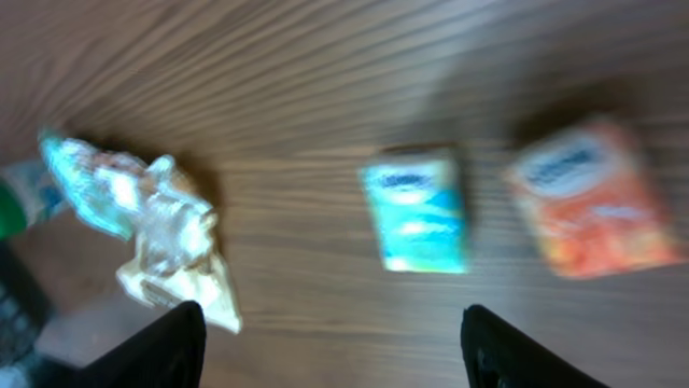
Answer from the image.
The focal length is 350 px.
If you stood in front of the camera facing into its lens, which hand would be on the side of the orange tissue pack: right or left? left
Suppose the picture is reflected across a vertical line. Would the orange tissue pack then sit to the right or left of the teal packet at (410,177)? left
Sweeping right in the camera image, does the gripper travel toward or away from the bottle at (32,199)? away from
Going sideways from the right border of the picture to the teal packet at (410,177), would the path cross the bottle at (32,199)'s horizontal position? no
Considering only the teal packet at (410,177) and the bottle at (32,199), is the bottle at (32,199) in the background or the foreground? the background
